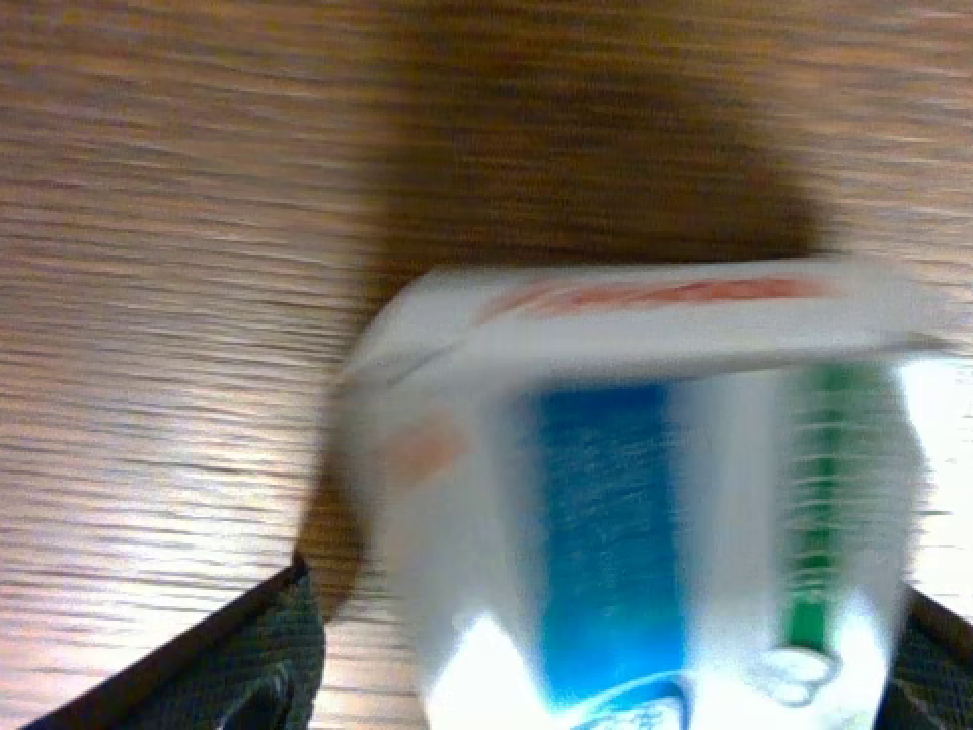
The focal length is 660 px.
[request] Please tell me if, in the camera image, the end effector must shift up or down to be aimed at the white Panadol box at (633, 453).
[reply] up
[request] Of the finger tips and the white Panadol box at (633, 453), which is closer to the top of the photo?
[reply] the white Panadol box at (633, 453)
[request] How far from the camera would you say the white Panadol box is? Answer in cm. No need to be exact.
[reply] 6
